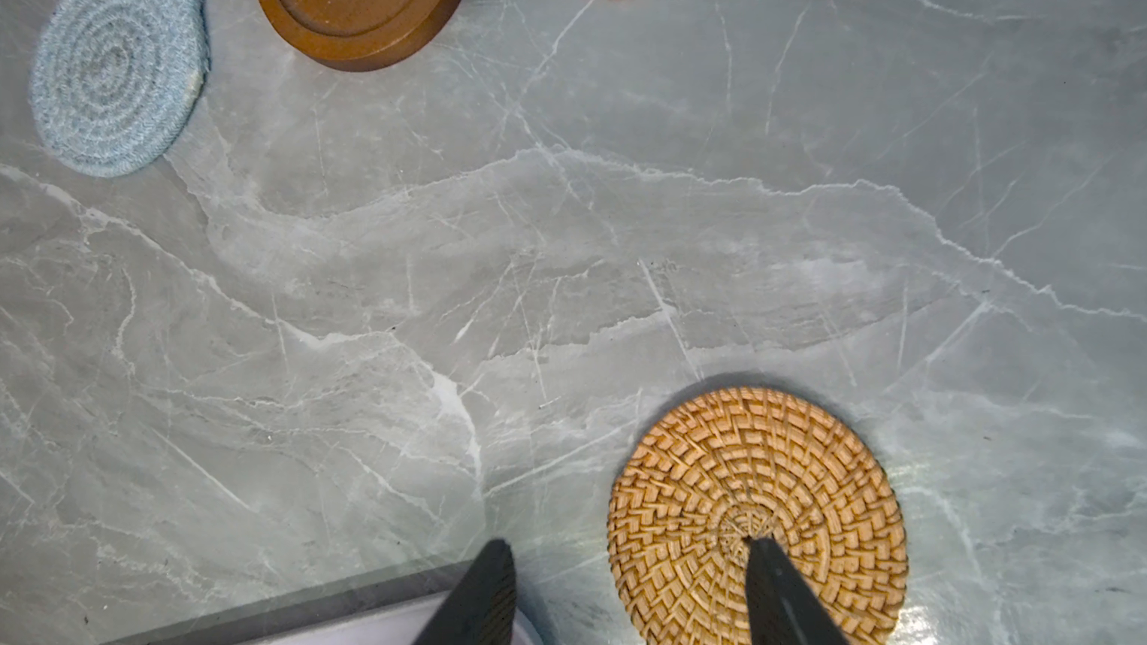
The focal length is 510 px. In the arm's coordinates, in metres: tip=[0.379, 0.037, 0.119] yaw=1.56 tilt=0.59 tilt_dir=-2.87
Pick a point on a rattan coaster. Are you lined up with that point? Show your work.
Rattan coaster: pixel (749, 464)
Spot straight below the gripper: (682, 448)
Offset right in the image ~ 0.025 m
Offset up in the image ~ -0.005 m
Image right, in the arm's axes = (cos(yaw), sin(yaw)) = (cos(1.56), sin(1.56)) = (0.011, 1.000)
Image up, in the arm's axes = (-sin(yaw), cos(yaw)) = (-1.000, 0.011)
Move = offset right * image right + offset up * image up = 0.025 * (0.011, 1.000) + (-0.005) * (-1.000, 0.011) = (0.005, 0.025) m
Target = tip + move = (0.379, 0.037) + (0.005, 0.025) = (0.384, 0.062) m
Distance to move = sqrt(0.005**2 + 0.025**2) = 0.025 m
Lined up (within 0.02 m)? 0.025 >= 0.02, so no
